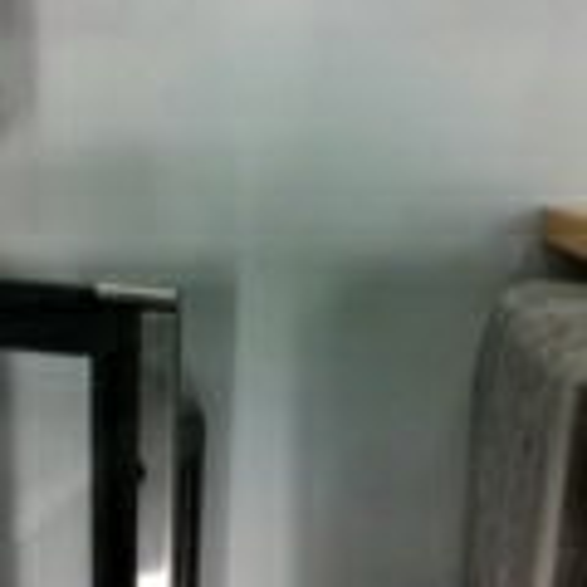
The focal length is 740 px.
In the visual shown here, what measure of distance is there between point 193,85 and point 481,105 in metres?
0.105

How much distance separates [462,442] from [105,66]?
0.199 meters

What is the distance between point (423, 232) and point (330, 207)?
37 millimetres

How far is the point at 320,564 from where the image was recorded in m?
0.313

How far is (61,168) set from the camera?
278mm

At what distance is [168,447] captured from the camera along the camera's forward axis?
0.250 m

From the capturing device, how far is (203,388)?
11.67 inches

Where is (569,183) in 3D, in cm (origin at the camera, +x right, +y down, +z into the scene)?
(9.4, -4.9, 27.7)

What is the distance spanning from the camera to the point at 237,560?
0.312 m

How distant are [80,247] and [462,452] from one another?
17.1 cm

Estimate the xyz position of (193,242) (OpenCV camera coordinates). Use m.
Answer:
(-0.047, -0.029, 0.283)

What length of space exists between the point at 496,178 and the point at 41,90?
0.556 ft

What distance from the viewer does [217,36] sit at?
26.7 cm

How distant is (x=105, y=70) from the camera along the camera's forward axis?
271 mm

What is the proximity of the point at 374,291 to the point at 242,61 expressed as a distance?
0.098 m

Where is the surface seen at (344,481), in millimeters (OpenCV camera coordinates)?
(11, 68, 305)

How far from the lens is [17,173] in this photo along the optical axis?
27.9cm

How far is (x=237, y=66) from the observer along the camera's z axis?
0.269m
